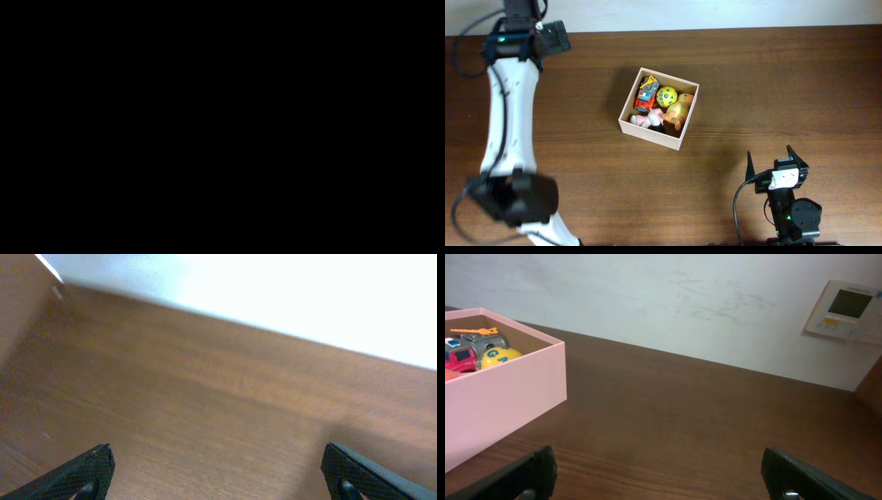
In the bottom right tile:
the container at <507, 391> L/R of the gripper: Left
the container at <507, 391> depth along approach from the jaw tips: 158 mm
